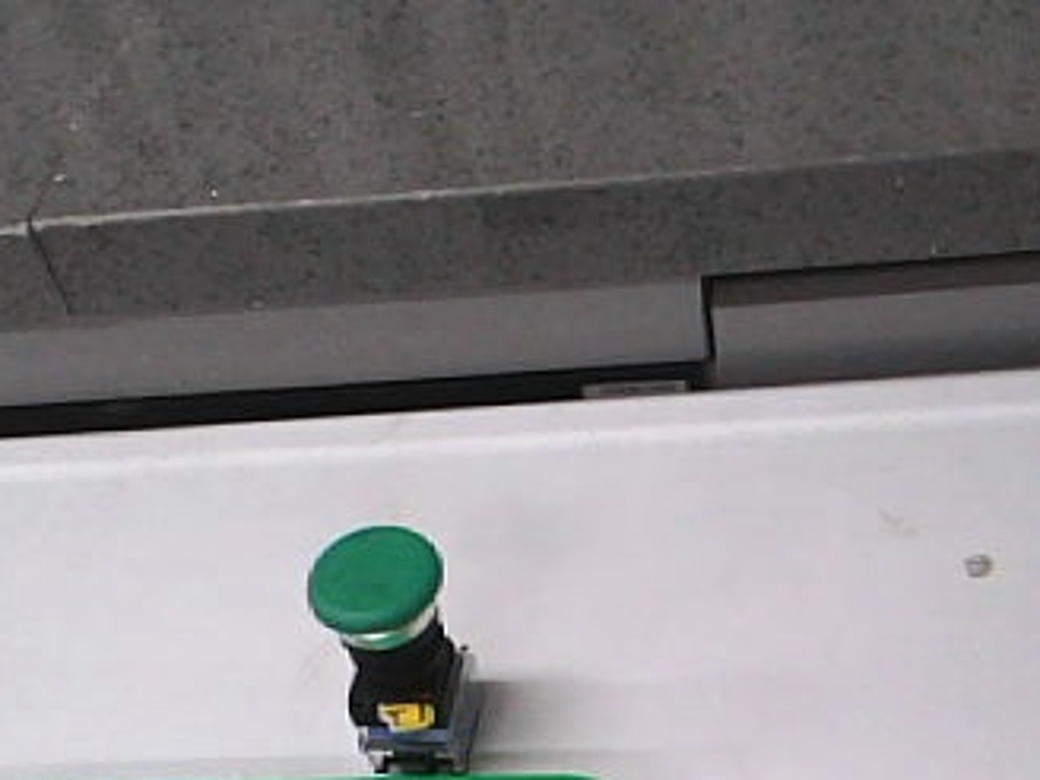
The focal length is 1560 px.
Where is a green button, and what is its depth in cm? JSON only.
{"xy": [372, 581], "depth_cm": 42.7}
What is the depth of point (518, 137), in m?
0.524
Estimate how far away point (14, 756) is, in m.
0.504
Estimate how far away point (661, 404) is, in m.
0.571
